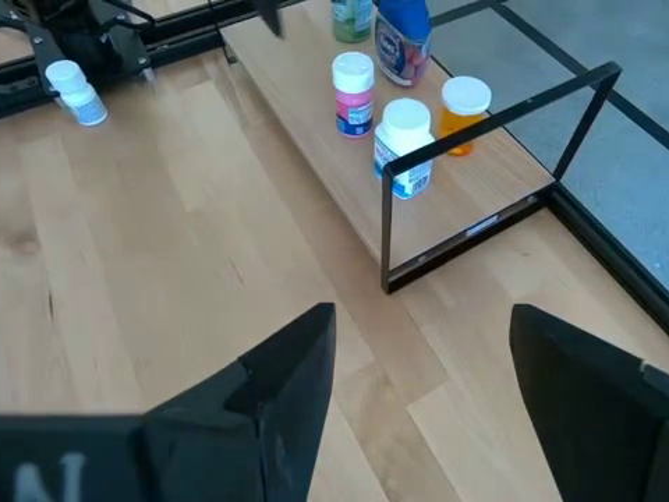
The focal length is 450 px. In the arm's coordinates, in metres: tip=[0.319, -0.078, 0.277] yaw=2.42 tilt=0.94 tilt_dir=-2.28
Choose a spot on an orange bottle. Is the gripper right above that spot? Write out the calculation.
Orange bottle: at (464, 112)
Spot straight below the gripper: (399, 475)
Gap right in the picture ≈ 0.064 m
Gap up in the picture ≈ 0.287 m
Picture right, in the arm's axes = (cos(yaw), sin(yaw)) = (cos(2.42), sin(2.42)) = (-0.751, 0.661)
Picture up, in the arm's axes = (-sin(yaw), cos(yaw)) = (-0.661, -0.751)
Move = gap right × picture right + gap up × picture up = 0.064 × (-0.751, 0.661) + 0.287 × (-0.661, -0.751) = (-0.238, -0.173) m
Target = tip + move = (0.319, -0.078) + (-0.238, -0.173) = (0.081, -0.251) m
Distance to move = √((-0.238)² + (-0.173)²) = 0.294 m
Lined up (within 0.02 m)? 0.294 ≥ 0.02, so no
